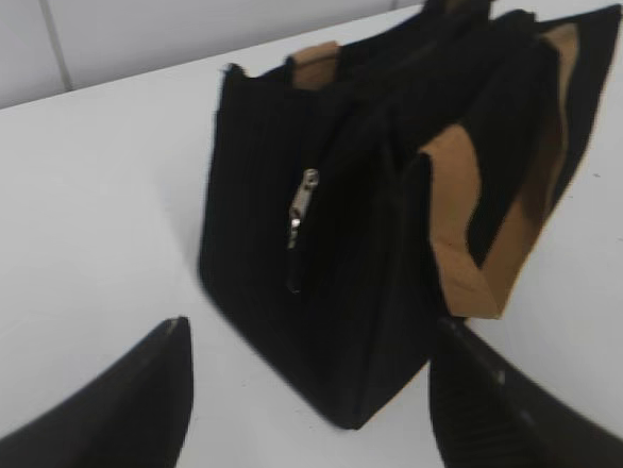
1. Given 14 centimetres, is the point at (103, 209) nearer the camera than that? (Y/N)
N
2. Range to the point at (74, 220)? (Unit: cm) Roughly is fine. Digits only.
32
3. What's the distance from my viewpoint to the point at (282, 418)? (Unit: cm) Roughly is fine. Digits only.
26
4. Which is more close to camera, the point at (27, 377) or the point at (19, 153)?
point at (27, 377)
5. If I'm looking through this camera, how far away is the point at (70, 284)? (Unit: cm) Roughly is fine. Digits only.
30
